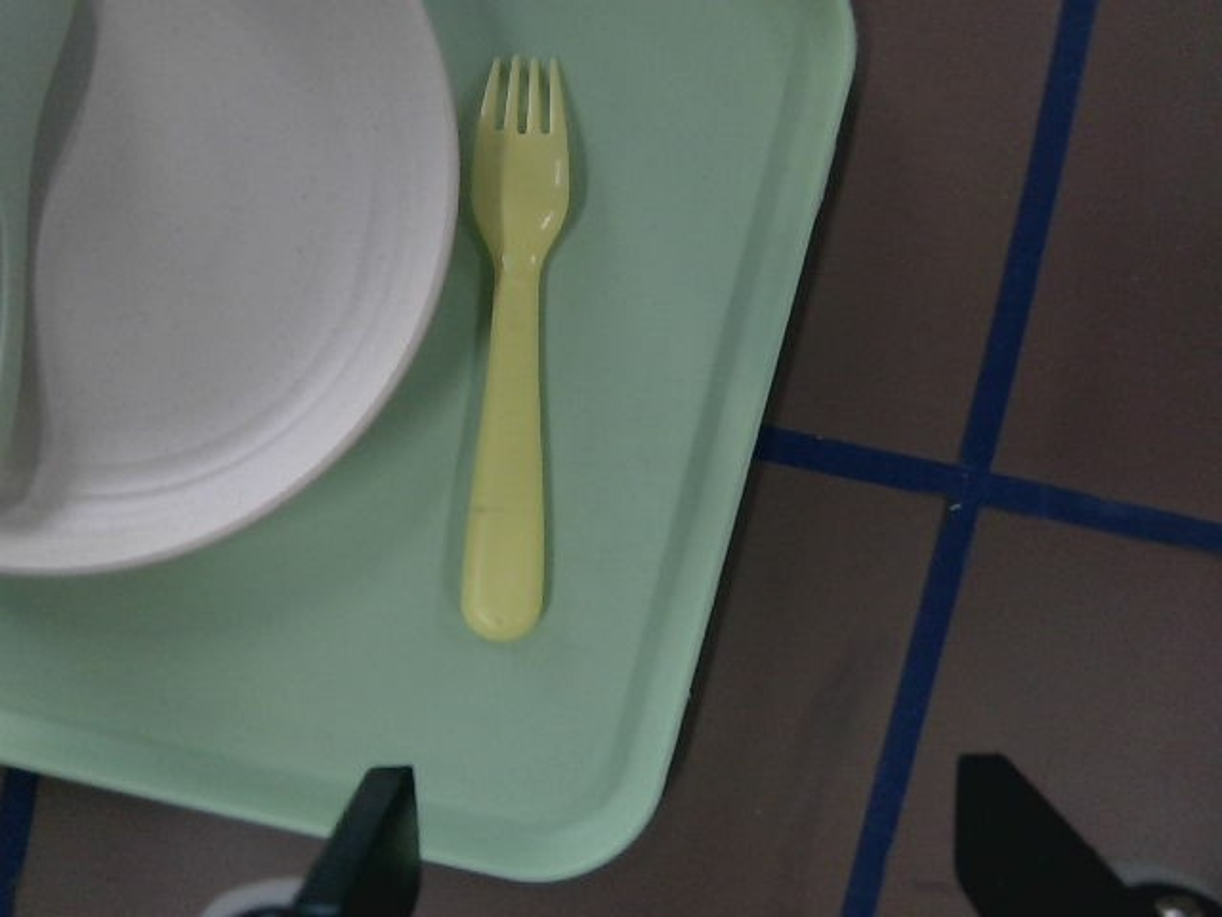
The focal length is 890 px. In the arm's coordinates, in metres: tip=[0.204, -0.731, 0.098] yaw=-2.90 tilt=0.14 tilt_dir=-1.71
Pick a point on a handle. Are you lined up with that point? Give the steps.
Handle: pixel (503, 577)
Going straight down, the gripper lands at: (646, 680)
Error right in the image ~ -0.038 m
Error up in the image ~ 0.029 m
Image right, in the arm's axes = (cos(yaw), sin(yaw)) = (cos(-2.90), sin(-2.90)) = (-0.971, -0.239)
Image up, in the arm's axes = (-sin(yaw), cos(yaw)) = (0.239, -0.971)
Move = error right * image right + error up * image up = -0.038 * (-0.971, -0.239) + 0.029 * (0.239, -0.971) = (0.044, -0.019) m
Goal = tip + move = (0.204, -0.731) + (0.044, -0.019) = (0.248, -0.750) m
Length of the move = sqrt(0.044**2 + (-0.019)**2) = 0.048 m
Lined up (within 0.02 m)? 0.048 >= 0.02, so no
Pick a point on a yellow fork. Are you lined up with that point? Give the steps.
Yellow fork: pixel (520, 176)
Going straight down, the gripper lands at: (646, 680)
Error right in the image ~ -0.031 m
Error up in the image ~ 0.135 m
Image right, in the arm's axes = (cos(yaw), sin(yaw)) = (cos(-2.90), sin(-2.90)) = (-0.971, -0.239)
Image up, in the arm's axes = (-sin(yaw), cos(yaw)) = (0.239, -0.971)
Move = error right * image right + error up * image up = -0.031 * (-0.971, -0.239) + 0.135 * (0.239, -0.971) = (0.062, -0.124) m
Goal = tip + move = (0.204, -0.731) + (0.062, -0.124) = (0.266, -0.855) m
Length of the move = sqrt(0.062**2 + (-0.124)**2) = 0.139 m
Lined up (within 0.02 m)? 0.139 >= 0.02, so no
